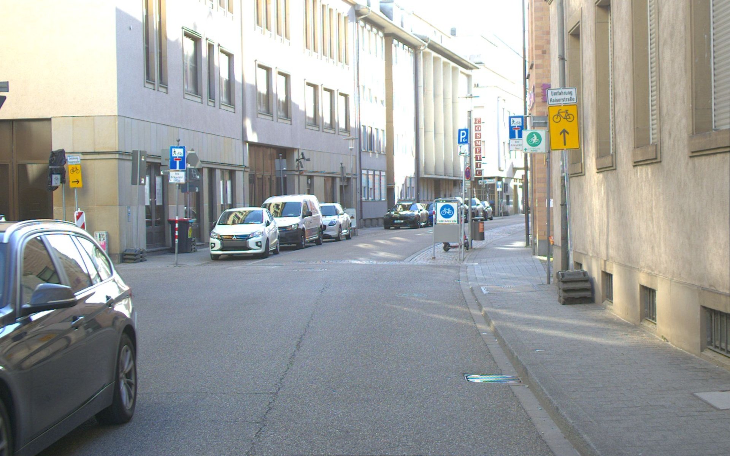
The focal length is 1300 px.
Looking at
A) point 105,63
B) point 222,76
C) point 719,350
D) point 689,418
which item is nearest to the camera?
point 689,418

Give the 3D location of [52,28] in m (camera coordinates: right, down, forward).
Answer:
(-8.44, -5.27, 35.42)

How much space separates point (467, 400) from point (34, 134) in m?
27.6

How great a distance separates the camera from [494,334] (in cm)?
1578

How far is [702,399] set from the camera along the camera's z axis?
9.60 m

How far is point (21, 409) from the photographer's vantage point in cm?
654

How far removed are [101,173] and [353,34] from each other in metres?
33.2

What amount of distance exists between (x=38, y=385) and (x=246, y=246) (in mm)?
30084

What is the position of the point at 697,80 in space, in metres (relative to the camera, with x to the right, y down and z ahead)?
(3.02, -1.28, 11.76)

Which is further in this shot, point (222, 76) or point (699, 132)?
point (222, 76)

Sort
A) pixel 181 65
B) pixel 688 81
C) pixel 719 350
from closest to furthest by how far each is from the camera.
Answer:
1. pixel 719 350
2. pixel 688 81
3. pixel 181 65

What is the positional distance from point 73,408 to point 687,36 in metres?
7.37

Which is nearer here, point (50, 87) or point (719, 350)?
point (719, 350)

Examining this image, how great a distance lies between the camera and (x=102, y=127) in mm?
35367

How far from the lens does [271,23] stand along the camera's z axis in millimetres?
52833

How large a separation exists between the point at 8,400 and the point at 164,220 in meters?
32.8

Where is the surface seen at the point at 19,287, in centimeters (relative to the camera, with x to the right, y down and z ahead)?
(-246, 45, 932)

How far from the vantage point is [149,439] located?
853 centimetres

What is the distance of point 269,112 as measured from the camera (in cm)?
5210

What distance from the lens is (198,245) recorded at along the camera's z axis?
3996cm

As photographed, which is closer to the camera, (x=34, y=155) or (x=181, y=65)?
(x=34, y=155)

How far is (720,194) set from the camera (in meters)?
11.1

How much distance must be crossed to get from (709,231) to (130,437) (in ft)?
18.4
